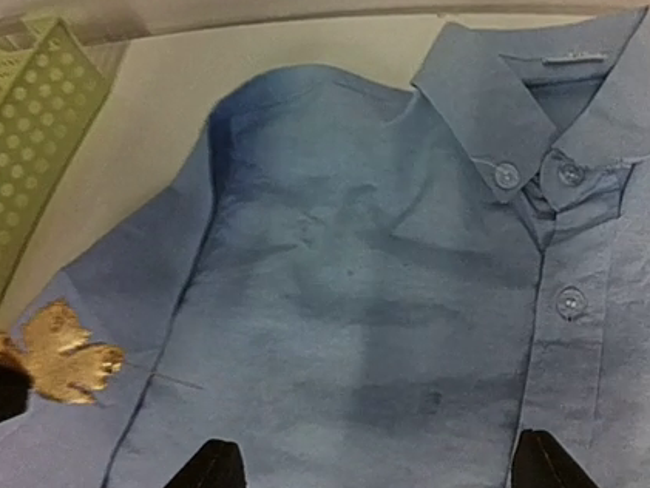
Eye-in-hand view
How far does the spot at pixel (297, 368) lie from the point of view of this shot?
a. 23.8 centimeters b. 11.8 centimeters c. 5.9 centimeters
a
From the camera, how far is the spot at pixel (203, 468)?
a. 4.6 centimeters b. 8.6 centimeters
b
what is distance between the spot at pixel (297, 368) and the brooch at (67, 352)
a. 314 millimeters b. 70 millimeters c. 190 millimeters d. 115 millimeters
d
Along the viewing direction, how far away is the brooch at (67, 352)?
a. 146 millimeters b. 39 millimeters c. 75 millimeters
a
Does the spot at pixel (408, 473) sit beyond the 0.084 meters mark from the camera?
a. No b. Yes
b
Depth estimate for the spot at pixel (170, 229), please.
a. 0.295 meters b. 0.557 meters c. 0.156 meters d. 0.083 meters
a
